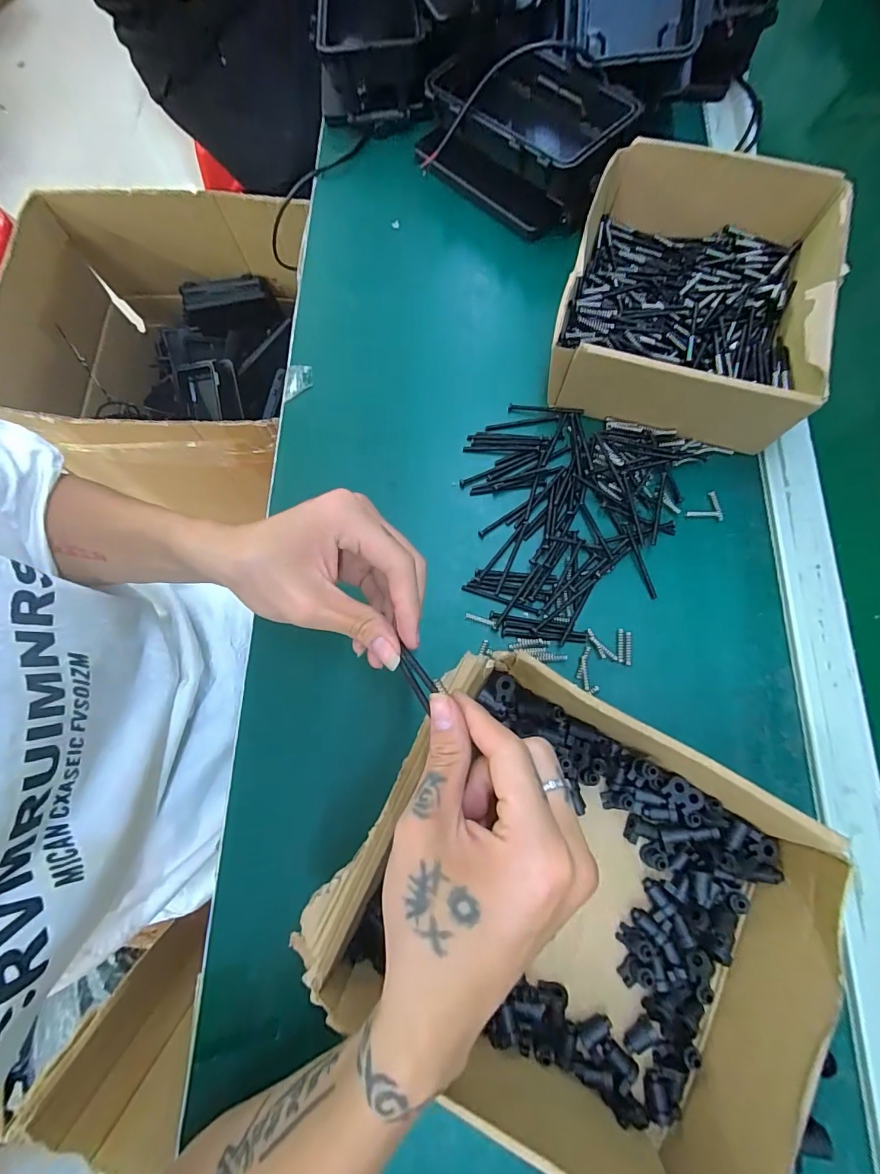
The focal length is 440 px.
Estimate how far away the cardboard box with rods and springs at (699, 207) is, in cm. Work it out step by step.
Edge pixels: (738, 153), (687, 439)
Physical size ~ 23.1 cm
Size in the image = sqrt((738 - 687)**2 + (439 - 153)**2) = 291 px
Distance = focal length * physical size / size in the image = 440 * 23.1 / 291 = 34.9 cm
